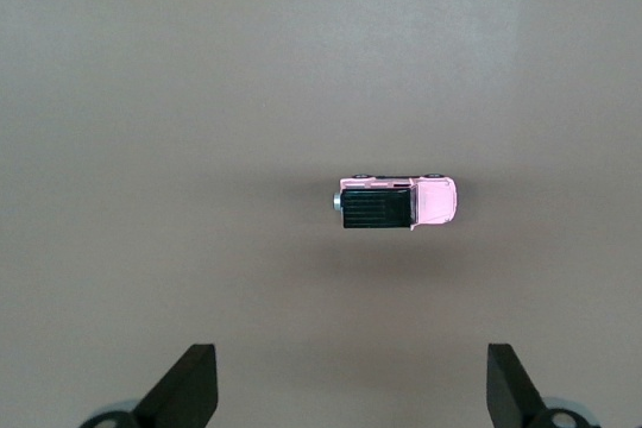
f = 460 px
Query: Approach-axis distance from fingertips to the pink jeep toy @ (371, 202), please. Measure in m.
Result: About 0.306m
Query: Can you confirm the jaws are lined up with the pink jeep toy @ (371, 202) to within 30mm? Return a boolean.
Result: True
